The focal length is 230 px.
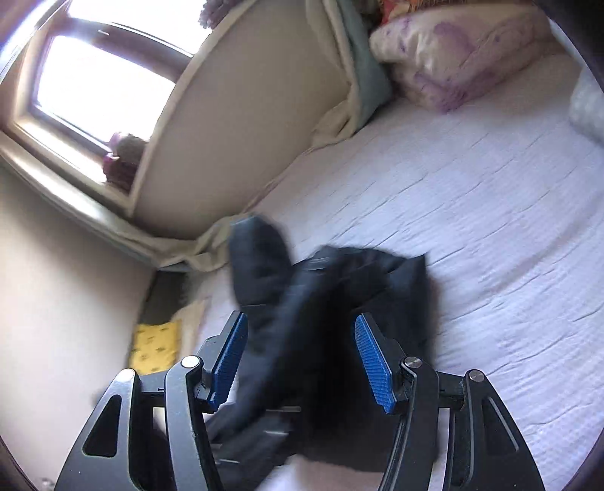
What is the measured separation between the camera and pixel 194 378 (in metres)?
0.068

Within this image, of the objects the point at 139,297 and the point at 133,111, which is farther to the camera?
the point at 139,297

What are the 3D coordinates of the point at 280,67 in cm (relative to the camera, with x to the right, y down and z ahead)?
(-5.8, -61.9, 56.5)

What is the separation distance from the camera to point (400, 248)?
307 mm

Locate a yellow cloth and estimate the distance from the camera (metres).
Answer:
(154, 344), 0.847 metres

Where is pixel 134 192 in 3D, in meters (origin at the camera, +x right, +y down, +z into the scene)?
(-0.784, -0.316, 0.884)

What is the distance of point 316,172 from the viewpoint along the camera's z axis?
650 millimetres

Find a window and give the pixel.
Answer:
[102,82]

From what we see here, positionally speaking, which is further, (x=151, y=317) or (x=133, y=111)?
(x=151, y=317)

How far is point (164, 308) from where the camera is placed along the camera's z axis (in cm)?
113.3

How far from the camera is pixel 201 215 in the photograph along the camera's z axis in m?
1.015

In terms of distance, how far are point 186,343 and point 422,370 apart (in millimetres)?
936

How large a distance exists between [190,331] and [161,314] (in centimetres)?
43.0

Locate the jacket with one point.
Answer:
[339,287]

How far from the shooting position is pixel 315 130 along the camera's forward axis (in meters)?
0.710

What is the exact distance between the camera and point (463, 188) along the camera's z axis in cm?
25.2

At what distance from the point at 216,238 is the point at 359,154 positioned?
2.267 feet

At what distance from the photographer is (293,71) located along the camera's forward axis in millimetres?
579

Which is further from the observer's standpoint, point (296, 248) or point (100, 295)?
point (100, 295)

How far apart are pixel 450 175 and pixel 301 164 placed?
57.5 cm
